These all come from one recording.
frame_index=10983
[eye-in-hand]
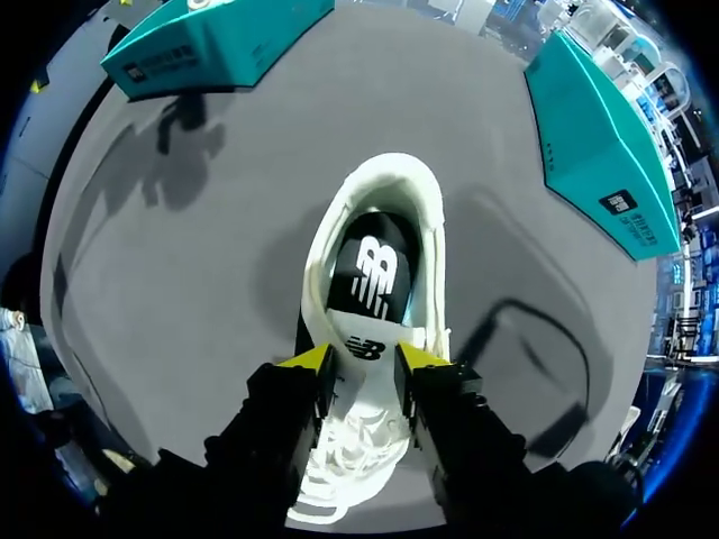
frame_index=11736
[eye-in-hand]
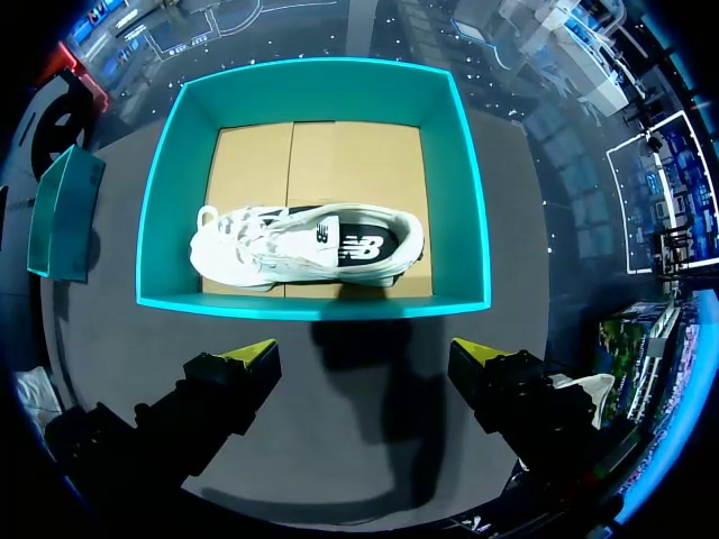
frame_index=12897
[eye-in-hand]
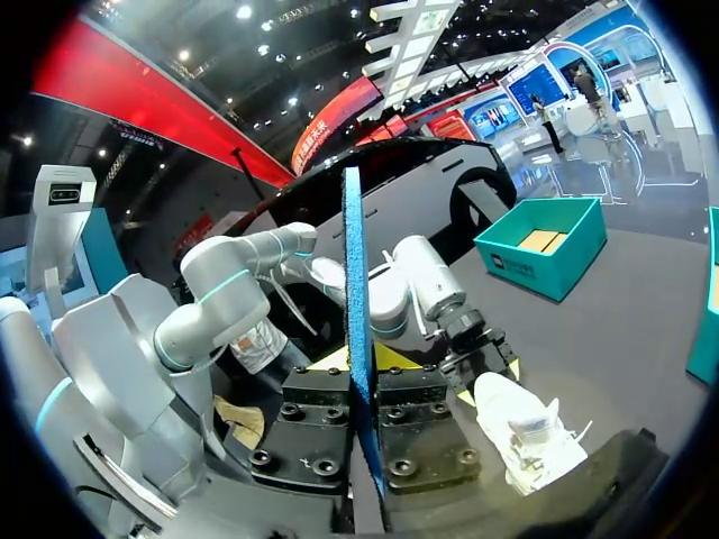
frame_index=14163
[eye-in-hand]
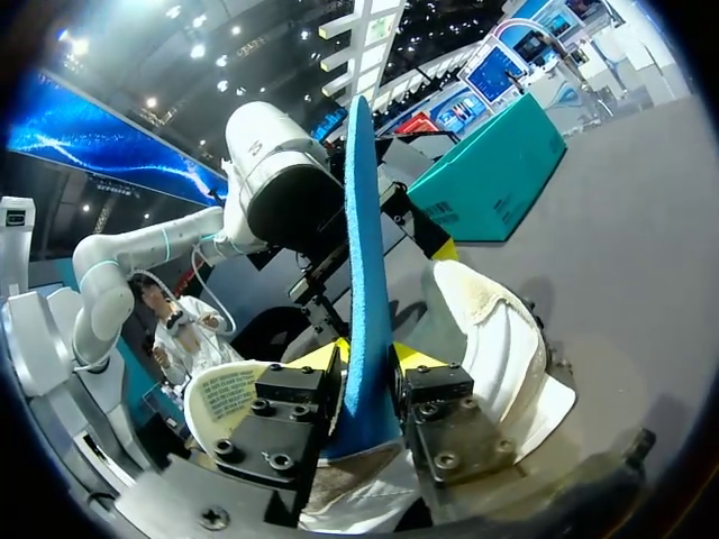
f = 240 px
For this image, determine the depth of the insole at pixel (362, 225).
0.102 m
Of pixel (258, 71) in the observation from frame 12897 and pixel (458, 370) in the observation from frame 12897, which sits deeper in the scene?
Pixel (258, 71) in the observation from frame 12897
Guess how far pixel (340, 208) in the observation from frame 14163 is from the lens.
0.187 m
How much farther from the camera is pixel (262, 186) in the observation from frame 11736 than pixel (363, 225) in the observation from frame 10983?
0.158 m
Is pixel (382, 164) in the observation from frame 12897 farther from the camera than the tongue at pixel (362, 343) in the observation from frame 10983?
Yes
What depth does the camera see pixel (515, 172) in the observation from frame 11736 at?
0.386 m
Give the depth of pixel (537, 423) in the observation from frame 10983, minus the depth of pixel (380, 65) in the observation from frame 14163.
-5.456 m
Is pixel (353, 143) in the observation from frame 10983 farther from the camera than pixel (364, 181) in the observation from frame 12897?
No
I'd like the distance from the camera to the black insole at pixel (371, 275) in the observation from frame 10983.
0.167 m
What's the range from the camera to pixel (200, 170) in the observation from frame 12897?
5.115 m
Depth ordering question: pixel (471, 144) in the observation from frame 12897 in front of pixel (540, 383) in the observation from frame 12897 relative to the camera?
No
